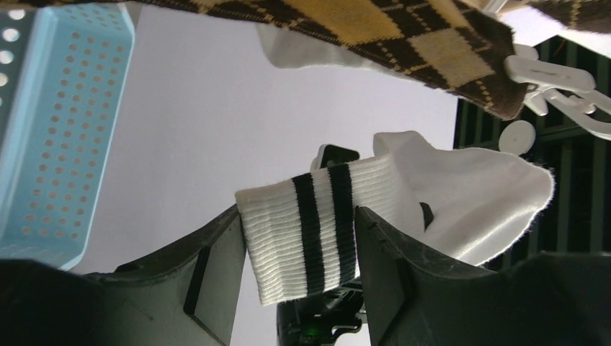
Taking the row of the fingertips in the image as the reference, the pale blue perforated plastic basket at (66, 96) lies above it.
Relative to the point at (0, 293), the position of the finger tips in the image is higher.
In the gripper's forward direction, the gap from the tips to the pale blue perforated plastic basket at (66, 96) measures 9 in.
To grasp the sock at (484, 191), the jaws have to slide right.
